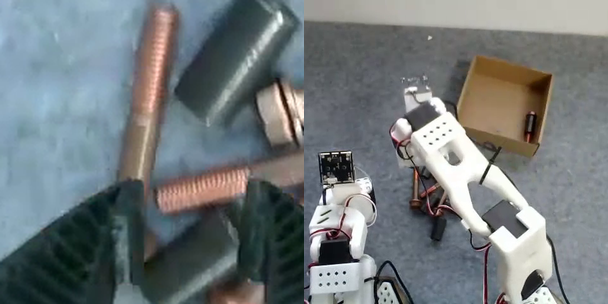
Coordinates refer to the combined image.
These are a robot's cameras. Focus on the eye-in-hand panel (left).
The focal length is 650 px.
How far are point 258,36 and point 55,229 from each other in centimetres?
7.1

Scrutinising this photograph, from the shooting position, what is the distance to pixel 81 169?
19.0 cm

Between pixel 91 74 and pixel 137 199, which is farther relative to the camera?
pixel 91 74

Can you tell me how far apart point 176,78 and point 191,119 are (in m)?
0.01

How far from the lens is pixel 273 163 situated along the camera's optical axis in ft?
0.56

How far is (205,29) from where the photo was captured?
0.17 meters

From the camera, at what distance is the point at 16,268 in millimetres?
103

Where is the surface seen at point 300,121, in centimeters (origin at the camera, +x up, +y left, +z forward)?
(0.7, -3.7, 16.0)

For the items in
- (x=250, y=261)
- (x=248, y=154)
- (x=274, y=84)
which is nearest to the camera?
(x=250, y=261)

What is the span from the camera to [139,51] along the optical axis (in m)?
0.17

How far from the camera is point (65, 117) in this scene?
0.601ft

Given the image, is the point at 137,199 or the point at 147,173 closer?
the point at 137,199

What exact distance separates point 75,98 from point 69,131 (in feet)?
0.03

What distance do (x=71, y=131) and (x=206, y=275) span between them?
0.06 metres

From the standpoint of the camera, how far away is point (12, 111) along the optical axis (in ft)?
0.60

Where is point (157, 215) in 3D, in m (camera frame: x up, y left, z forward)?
(-0.018, -0.002, 0.194)

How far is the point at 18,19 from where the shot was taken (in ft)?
0.57
